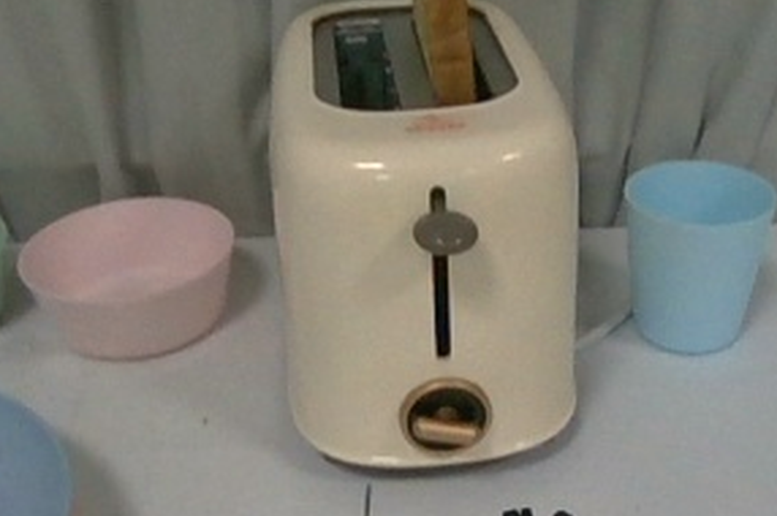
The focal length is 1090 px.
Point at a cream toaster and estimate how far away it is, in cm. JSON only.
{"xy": [425, 215], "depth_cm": 40.8}
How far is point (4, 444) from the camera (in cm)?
48.0
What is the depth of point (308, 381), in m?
0.475
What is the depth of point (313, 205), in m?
0.431
